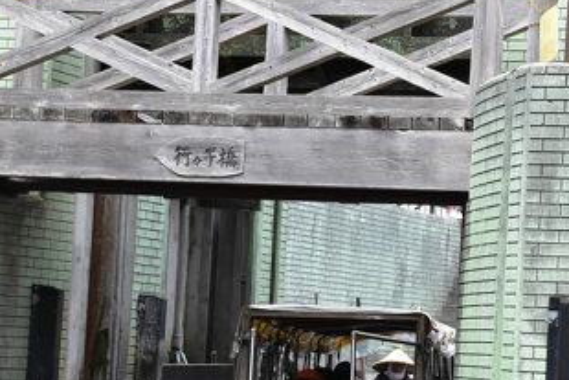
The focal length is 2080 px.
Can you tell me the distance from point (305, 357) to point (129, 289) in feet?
6.66

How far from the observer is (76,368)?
20855 mm

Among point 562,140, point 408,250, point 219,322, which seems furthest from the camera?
point 408,250

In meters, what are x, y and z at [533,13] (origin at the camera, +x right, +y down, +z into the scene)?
(1.98, -1.41, 16.59)

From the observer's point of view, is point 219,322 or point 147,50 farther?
point 219,322

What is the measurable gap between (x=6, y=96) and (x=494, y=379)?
16.2 feet

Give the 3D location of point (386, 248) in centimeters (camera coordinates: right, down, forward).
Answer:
(160, 92, 3282)

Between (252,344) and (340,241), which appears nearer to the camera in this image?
(252,344)

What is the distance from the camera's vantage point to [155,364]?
22426 mm

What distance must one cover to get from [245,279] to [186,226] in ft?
10.1

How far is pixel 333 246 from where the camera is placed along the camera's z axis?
30.1m

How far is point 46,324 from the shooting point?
20.1 metres

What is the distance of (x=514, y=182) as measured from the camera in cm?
1489

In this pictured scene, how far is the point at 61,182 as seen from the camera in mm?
18136

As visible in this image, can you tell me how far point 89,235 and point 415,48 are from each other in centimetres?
402

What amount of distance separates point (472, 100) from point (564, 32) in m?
1.92

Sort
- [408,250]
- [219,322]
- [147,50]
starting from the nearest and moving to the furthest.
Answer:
[147,50]
[219,322]
[408,250]

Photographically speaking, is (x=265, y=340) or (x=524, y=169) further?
(x=265, y=340)

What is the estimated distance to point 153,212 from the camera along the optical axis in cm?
2253

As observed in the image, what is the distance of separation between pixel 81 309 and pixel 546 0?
6576 millimetres

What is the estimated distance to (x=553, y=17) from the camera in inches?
654

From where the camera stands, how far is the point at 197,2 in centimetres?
1699

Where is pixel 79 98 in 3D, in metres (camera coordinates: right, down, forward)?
(-1.67, -0.75, 17.17)
